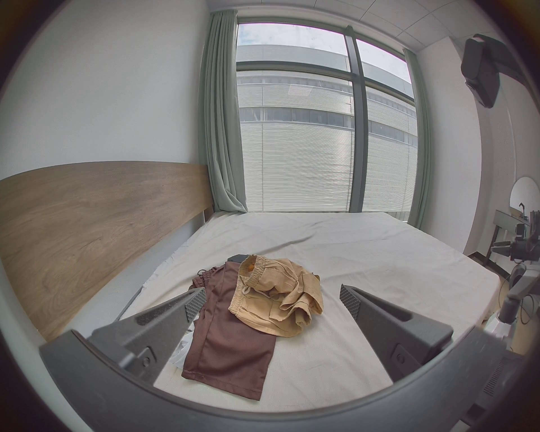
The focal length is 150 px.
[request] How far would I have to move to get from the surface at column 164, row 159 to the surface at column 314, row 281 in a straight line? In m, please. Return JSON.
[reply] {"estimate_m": 1.001}
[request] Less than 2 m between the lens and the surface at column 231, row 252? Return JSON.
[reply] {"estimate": true}
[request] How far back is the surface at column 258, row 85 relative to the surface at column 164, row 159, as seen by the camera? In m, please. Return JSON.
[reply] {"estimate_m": 0.468}
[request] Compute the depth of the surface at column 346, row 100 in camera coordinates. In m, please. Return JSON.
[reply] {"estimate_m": 1.278}
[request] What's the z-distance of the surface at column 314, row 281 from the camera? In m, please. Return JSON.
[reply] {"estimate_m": 0.445}
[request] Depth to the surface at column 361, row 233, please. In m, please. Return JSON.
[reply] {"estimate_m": 0.966}
